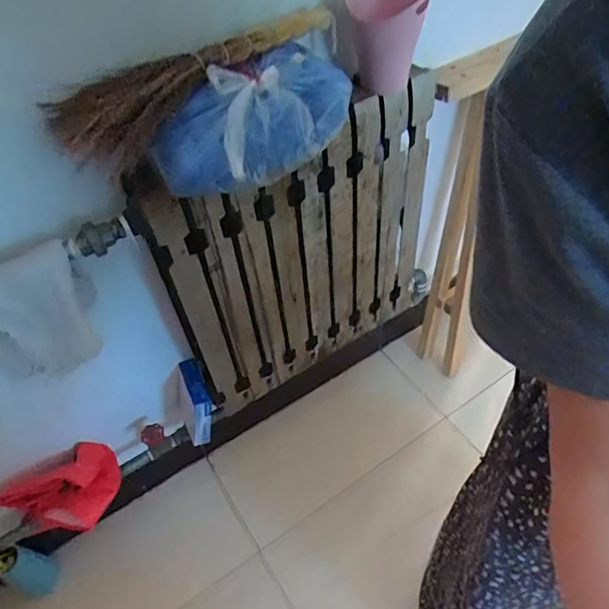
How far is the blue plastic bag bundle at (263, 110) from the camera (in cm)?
69.3
